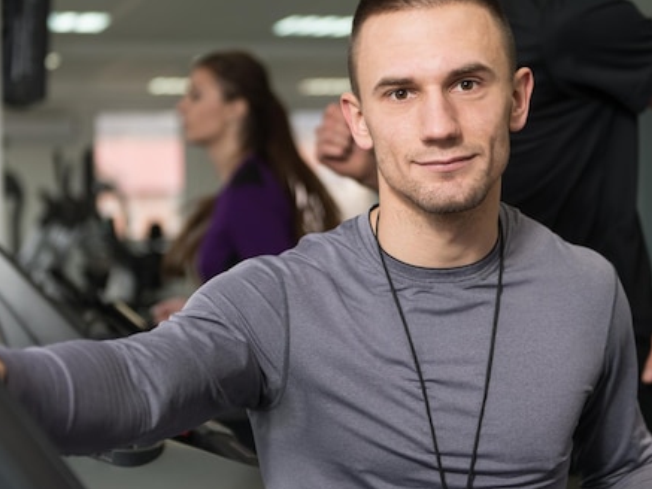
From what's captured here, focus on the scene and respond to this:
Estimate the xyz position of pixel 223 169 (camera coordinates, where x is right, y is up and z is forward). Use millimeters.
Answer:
(-262, 192, 3544)

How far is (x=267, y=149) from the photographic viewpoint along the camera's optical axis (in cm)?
342

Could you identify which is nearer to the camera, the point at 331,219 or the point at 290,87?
the point at 331,219

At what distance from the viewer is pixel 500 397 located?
125cm

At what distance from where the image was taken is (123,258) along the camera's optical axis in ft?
20.7

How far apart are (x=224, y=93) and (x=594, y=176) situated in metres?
1.89

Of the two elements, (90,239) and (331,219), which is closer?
(331,219)

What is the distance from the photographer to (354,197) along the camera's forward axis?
1621cm

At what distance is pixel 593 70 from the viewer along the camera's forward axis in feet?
5.69

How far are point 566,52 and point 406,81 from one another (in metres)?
0.52

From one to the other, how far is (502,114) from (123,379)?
0.47m

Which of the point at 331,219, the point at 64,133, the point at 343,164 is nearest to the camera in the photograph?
the point at 343,164

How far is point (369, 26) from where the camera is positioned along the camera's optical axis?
4.31ft

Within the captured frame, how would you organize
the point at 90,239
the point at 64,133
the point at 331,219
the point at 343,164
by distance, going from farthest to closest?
the point at 64,133 → the point at 90,239 → the point at 331,219 → the point at 343,164

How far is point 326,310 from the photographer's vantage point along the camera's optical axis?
127 centimetres

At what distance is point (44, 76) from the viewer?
3.75m

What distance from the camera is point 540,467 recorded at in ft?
4.13

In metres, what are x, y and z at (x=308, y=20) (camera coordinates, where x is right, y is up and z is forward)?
(-0.15, 1.85, 11.50)

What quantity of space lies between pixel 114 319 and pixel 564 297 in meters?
1.38

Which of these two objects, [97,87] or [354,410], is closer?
[354,410]

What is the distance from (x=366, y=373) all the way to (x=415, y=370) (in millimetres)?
45

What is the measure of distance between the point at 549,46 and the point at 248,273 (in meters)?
0.63

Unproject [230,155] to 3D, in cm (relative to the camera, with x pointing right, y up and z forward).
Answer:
(-24, 22, 351)
